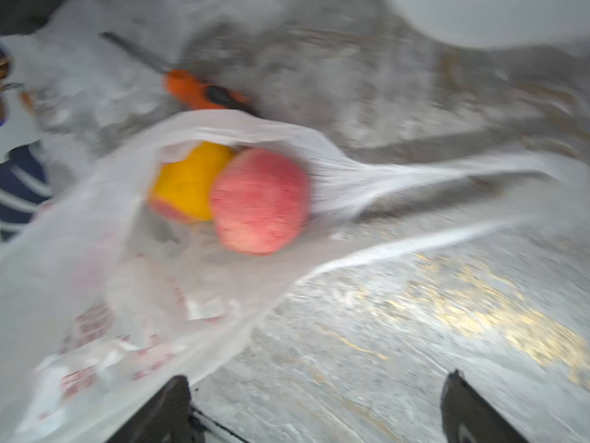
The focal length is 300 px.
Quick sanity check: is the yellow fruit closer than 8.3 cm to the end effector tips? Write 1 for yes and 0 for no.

0

